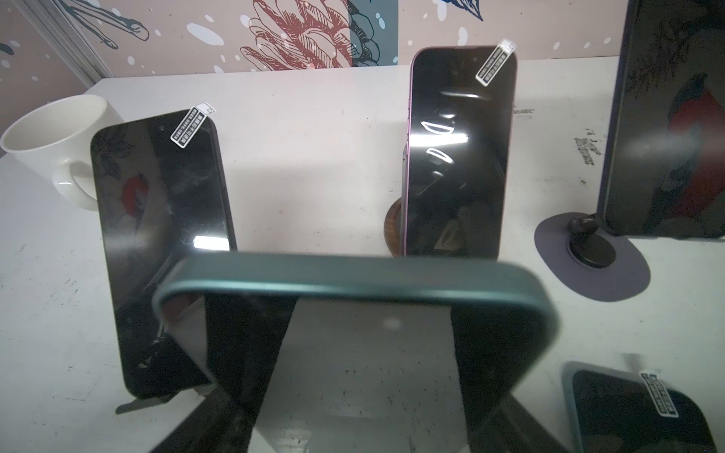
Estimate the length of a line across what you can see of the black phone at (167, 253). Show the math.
Actual size ≈ 7.3 cm
Edge pixels: (106, 263), (235, 244)
Apparent size = √((235 − 106)² + (263 − 244)²) = 130 px
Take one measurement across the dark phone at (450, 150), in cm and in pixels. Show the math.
Actual size ≈ 7.1 cm
Edge pixels: (406, 147), (507, 155)
Apparent size = √((507 − 406)² + (155 − 147)²) = 101 px
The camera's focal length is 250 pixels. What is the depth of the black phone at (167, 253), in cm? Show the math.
Depth = focal length × actual size / apparent size = 250 × 7.3 / 130 = 14.0 cm
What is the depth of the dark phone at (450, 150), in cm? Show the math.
Depth = focal length × actual size / apparent size = 250 × 7.1 / 101 = 17.6 cm
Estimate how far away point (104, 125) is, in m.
0.23
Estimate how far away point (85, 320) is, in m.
0.23
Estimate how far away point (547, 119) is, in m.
0.34
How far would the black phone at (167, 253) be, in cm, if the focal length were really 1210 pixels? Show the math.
Depth = focal length × actual size / apparent size = 1210 × 7.3 / 130 = 67.9 cm
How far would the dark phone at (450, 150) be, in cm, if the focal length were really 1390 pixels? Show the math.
Depth = focal length × actual size / apparent size = 1390 × 7.1 / 101 = 97.7 cm
